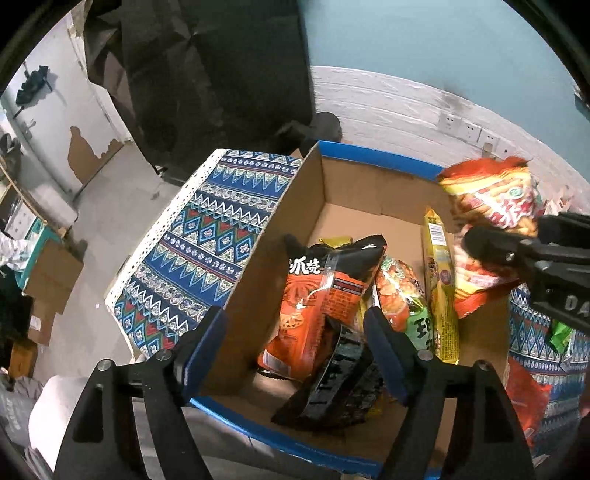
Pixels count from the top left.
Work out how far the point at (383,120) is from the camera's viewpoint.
72.2 centimetres, roughly.
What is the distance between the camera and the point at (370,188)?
Its depth is about 28.9 centimetres.
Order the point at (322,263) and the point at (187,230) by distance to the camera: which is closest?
Should be the point at (322,263).
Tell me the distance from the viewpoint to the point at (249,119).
It's about 55.4 centimetres away.
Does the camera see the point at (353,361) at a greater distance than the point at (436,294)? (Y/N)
N
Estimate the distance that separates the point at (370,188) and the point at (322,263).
The distance is about 16.1 centimetres.
